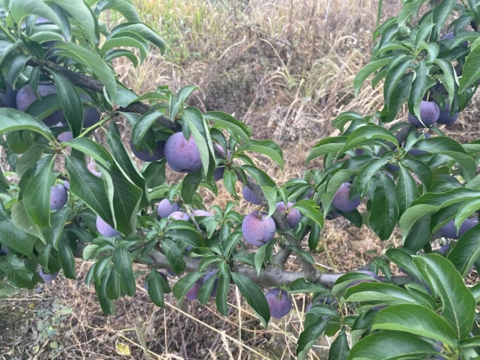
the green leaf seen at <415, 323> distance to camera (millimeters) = 609
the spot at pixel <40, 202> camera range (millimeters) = 707
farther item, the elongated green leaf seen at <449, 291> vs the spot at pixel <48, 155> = spot at pixel <48, 155>
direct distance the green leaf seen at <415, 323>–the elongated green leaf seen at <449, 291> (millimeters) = 52
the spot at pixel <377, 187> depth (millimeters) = 902
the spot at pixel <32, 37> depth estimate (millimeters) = 719
